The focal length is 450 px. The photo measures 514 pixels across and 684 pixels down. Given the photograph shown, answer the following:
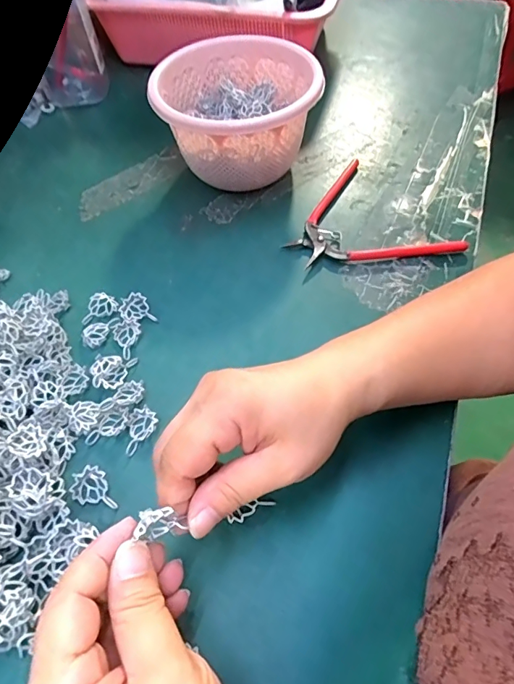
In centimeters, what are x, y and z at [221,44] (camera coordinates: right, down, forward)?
(-3.3, -27.8, 41.9)

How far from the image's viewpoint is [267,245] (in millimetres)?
393

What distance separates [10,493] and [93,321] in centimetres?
14.0

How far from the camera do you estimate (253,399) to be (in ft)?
0.669

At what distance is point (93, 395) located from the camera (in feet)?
1.046

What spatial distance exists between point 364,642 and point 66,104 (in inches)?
23.77

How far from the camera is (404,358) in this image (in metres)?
0.244

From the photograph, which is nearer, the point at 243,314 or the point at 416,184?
the point at 243,314

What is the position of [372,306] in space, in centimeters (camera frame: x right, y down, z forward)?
(9.1, -2.8, 35.3)

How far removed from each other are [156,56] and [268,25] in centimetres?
15.9

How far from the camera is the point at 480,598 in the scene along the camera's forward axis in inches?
6.96

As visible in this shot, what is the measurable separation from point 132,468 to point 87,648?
132 millimetres

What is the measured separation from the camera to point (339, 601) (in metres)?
0.245

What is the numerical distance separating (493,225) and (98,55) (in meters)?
1.250

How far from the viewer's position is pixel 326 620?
0.788ft

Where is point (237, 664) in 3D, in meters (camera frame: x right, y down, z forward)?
(-0.010, 0.166, 0.231)

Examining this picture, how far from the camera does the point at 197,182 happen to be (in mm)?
437

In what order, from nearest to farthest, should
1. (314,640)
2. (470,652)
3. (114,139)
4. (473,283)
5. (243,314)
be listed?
1. (470,652)
2. (314,640)
3. (473,283)
4. (243,314)
5. (114,139)

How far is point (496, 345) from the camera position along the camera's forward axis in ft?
0.860

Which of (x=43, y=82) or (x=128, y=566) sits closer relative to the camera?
(x=128, y=566)

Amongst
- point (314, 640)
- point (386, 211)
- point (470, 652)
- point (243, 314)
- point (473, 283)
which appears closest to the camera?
point (470, 652)

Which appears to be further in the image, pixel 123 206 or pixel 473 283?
pixel 123 206

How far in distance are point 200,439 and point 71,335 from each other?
197 millimetres
